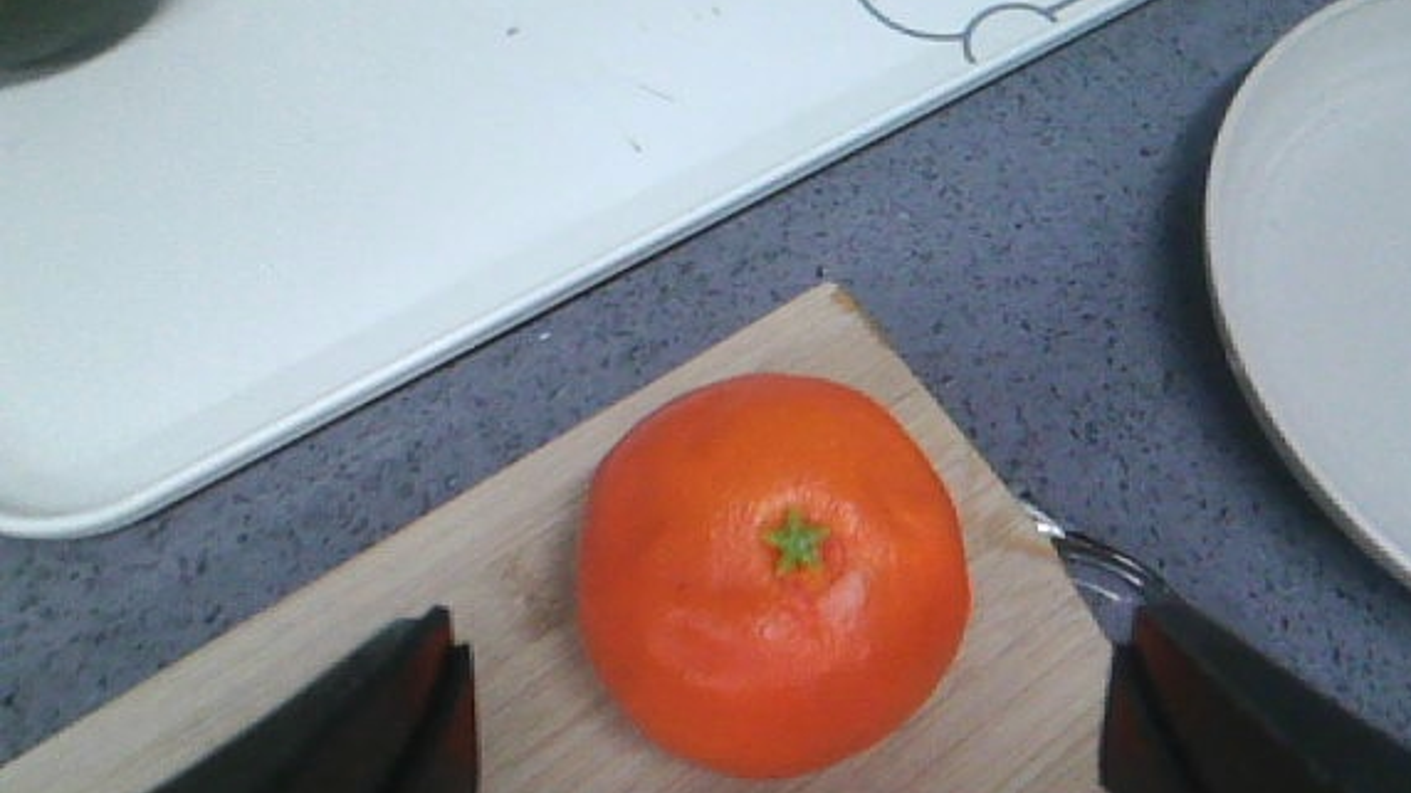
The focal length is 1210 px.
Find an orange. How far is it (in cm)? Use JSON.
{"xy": [777, 591], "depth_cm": 19.6}
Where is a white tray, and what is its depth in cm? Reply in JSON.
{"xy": [421, 102], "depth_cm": 30.8}
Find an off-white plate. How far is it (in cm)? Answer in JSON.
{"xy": [1397, 154], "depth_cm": 33.0}
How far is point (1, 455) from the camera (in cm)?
25.6
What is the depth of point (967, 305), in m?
0.303
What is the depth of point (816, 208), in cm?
31.0
